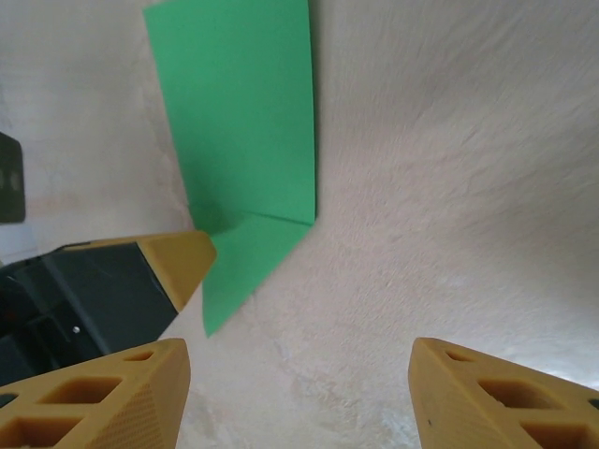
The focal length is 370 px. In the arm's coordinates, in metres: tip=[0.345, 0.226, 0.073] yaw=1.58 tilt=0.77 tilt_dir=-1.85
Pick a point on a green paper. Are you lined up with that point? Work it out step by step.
Green paper: at (234, 60)
Where the gripper would land if lowered straight down: (412, 282)
Offset right in the picture ≈ -0.094 m
Offset up in the picture ≈ 0.086 m
Picture right, in the arm's axes = (cos(yaw), sin(yaw)) = (cos(1.58), sin(1.58)) = (-0.009, 1.000)
Picture up, in the arm's axes = (-sin(yaw), cos(yaw)) = (-1.000, -0.009)
Move = offset right · picture right + offset up · picture up = -0.094 · (-0.009, 1.000) + 0.086 · (-1.000, -0.009) = (-0.085, -0.095) m
Target = tip + move = (0.345, 0.226) + (-0.085, -0.095) = (0.260, 0.131) m
Length of the move = √((-0.085)² + (-0.095)²) = 0.127 m
Lined up (within 0.02 m)? 0.127 ≥ 0.02, so no
